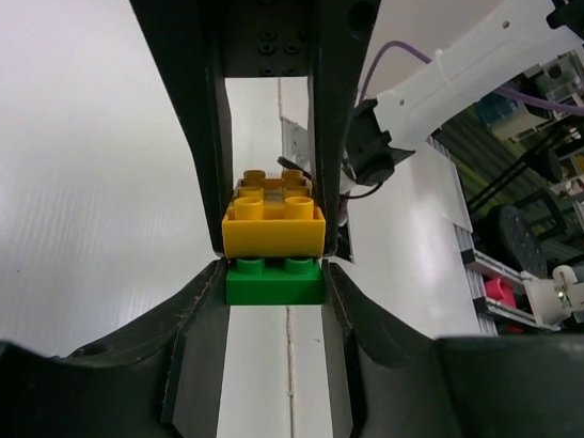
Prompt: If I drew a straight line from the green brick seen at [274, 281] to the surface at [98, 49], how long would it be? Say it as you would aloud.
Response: four hundred twenty-two millimetres

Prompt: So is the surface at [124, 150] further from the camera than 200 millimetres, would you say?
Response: yes

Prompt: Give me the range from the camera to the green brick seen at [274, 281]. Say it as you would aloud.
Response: one hundred thirty-five millimetres

